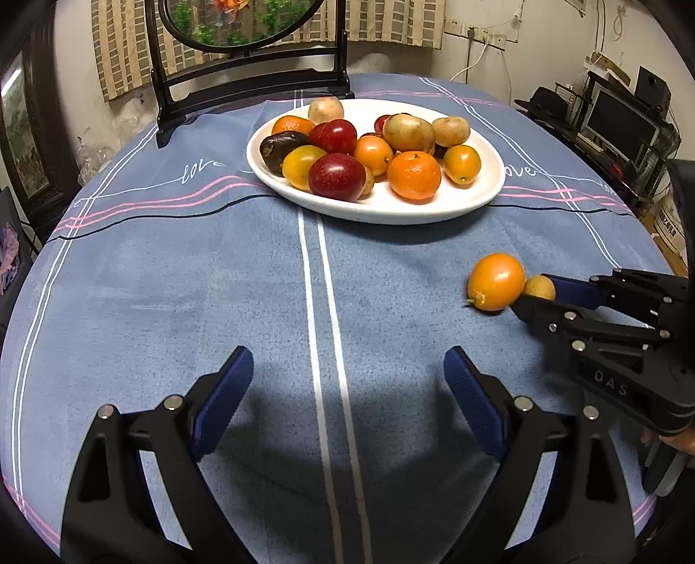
Suppose the fingers open to 7 cm. Is the red fruit located at (339, 177) too wide to slip between them?
=> No.
The red fruit located at (339, 177) is where the white plate located at (365, 110) needs to go. Does it have to move closer to the camera or farther from the camera?
=> closer
how far and which way, in camera directions (left/right, up/down, forward/back), is the shiny orange fruit located at (288, 122) from the red fruit located at (339, 177)? Answer in centimetres.
=> left 5.3, up 8.8, forward 6.5
